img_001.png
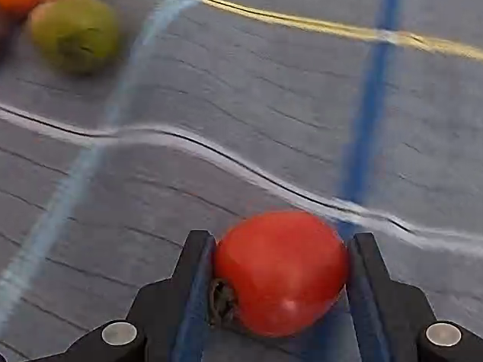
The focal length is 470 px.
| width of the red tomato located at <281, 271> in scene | 2.9 cm |
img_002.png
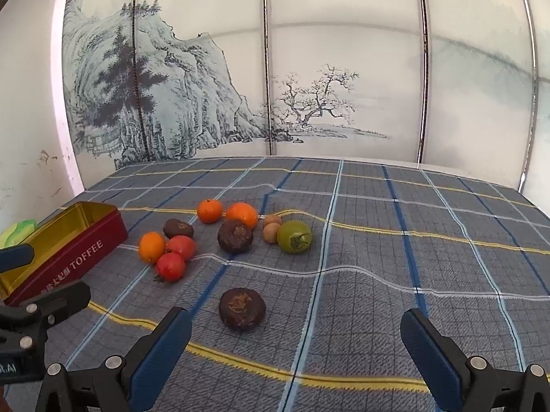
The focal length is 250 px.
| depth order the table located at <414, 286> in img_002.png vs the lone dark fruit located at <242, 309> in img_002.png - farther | the table |
